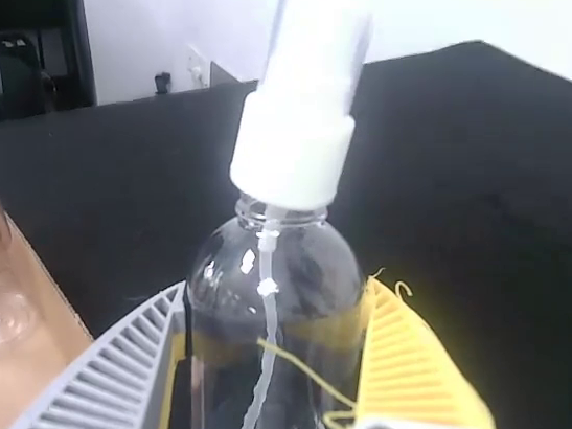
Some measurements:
Is it the point at (274,115) or the point at (41,16) that's closer to the camera? -> point at (274,115)
Is it the point at (124,50) or the point at (472,366) that's closer to the camera? -> point at (472,366)
Is it the point at (489,71) or the point at (508,120) that's closer to the camera? -> point at (508,120)
What is the distance between the camera and the point at (306,162) (cm)? Digits only. -> 9.5
Measure how far the point at (41,16) and the point at (472,366) are from each other. Measure in cm. Digits only. -> 155.3
